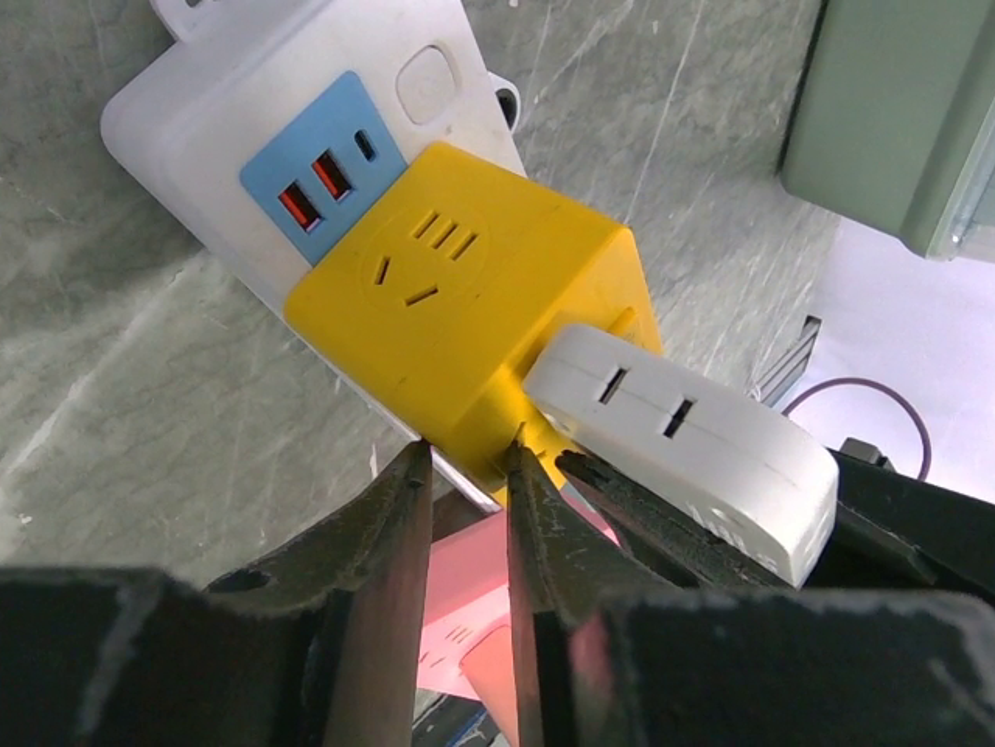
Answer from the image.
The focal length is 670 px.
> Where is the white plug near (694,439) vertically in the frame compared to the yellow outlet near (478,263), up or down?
Down
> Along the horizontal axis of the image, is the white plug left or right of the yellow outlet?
Right
